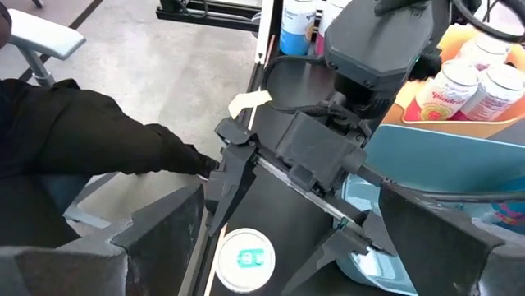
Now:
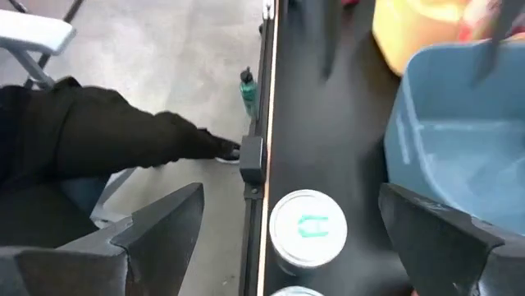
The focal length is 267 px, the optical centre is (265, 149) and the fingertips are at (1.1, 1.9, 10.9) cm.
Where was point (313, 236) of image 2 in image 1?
[247, 267]
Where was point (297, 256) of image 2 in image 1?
[231, 283]
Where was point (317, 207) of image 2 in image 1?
[256, 244]
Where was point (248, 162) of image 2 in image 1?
[212, 194]
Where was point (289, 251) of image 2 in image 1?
[226, 278]
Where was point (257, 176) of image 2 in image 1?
[215, 207]
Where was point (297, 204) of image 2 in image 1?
[241, 239]
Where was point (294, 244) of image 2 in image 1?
[232, 272]
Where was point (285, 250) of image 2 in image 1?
[224, 277]
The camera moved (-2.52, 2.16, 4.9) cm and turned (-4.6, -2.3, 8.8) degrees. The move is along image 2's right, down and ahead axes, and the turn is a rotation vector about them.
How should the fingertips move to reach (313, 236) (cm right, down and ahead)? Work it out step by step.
Match in image 1: (247, 267)
Lens distortion: small
Corrected for the turn = (247, 267) rotated by (4.6, 2.3, -8.8) degrees = (274, 243)
Shift in x = 274 − 313 = -39 px
Pixels from centre = 274 − 265 = 9 px
Depth = (focal length × move right − pixels from centre × move ahead) / shift = (267 × (-2.52) − 9 × 4.9) / (-39) = (-672.84 − 44.1) / (-39) = -716.94 / (-39) = 18.4 cm
Right of the camera = (x − centre x) × depth / focal length = (313 − 265) × 18.4 / 267 = 3.3 cm
Down from the camera = (y − centre y) × depth / focal length = (236 − 149) × 18.4 / 267 = 6.0 cm
Offset = (right, down, depth) − fingertips = (3.3, 6.0, 18.4) − (1.1, 1.9, 10.9) = (2.2, 4.1, 7.5) cm
Between the fingers? no
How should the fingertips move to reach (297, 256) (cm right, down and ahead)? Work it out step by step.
Match in image 1: (231, 283)
Lens distortion: small
Corrected for the turn = (231, 283) rotated by (4.6, 2.3, -8.8) degrees = (261, 260)
Shift in x = 261 − 297 = -36 px
Pixels from centre = 261 − 265 = -4 px
Depth = (focal length × move right − pixels from centre × move ahead) / shift = (267 × (-2.52) − (-4) × 4.9) / (-36) = (-672.84 − (-19.6)) / (-36) = -653.24 / (-36) = 18.1 cm
Right of the camera = (x − centre x) × depth / focal length = (297 − 265) × 18.1 / 267 = 2.2 cm
Down from the camera = (y − centre y) × depth / focal length = (256 − 149) × 18.1 / 267 = 7.3 cm
Offset = (right, down, depth) − fingertips = (2.2, 7.3, 18.1) − (1.1, 1.9, 10.9) = (1.1, 5.4, 7.2) cm
Between the fingers? no
